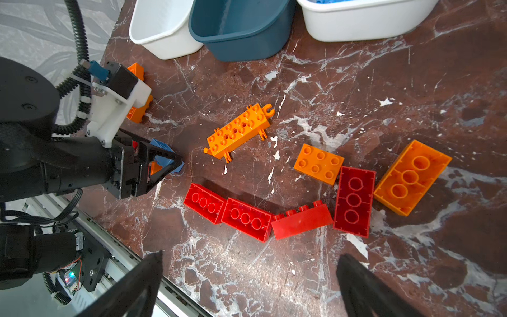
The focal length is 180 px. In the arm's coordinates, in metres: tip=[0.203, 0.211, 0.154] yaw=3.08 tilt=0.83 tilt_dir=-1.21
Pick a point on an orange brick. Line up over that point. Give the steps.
Orange brick: pixel (419, 164)
Spot straight below the gripper: (287, 236)
Gap right in the image ≈ 0.131 m
Gap up in the image ≈ 0.065 m
Image right, in the arm's axes = (cos(yaw), sin(yaw)) = (cos(3.08), sin(3.08)) = (-0.998, 0.062)
Image up, in the arm's axes = (-sin(yaw), cos(yaw)) = (-0.062, -0.998)
Move = gap right × image right + gap up × image up = 0.131 × (-0.998, 0.062) + 0.065 × (-0.062, -0.998) = (-0.135, -0.057) m
Goal = tip + move = (0.203, 0.211) + (-0.135, -0.057) = (0.068, 0.154) m
Distance to move = √((-0.135)² + (-0.057)²) = 0.147 m
Lined up to begin with (within 0.02 m)? 0.147 ≥ 0.02, so no
